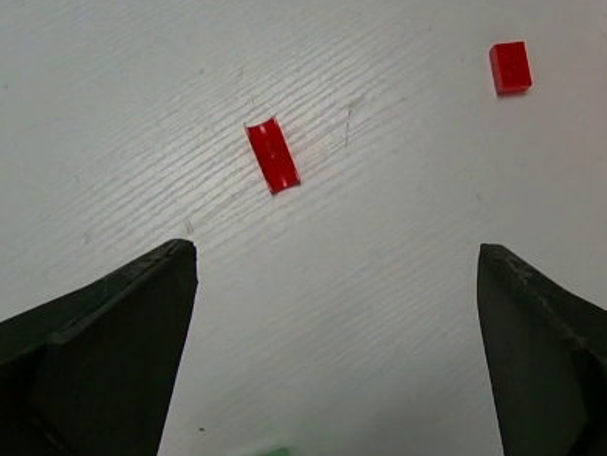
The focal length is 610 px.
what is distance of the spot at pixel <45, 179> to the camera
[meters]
Close to 0.302 m.
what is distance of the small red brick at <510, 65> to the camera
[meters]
Close to 0.297 m.
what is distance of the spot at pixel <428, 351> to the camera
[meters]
Close to 0.295 m.
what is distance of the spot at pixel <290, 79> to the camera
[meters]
Close to 0.305 m.
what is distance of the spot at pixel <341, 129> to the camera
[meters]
Close to 0.303 m.
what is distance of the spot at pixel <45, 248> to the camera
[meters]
Close to 0.299 m.
